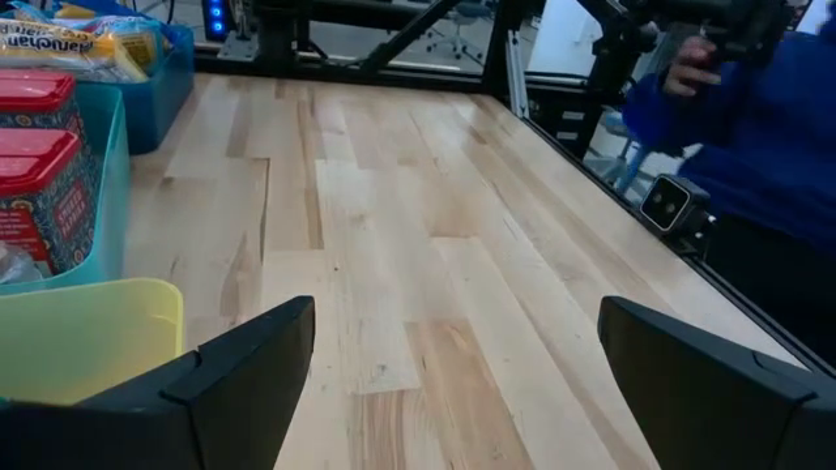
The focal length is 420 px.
Operator: To aim at the red box near x=47, y=201, where should the TCP go, across and up or down? Use cm. Count left and up as positive.
Robot: [20.0, 0.1]
Operator: how far till the fingertips are even with the red box near x=47, y=201
Use cm.
Robot: 10.8
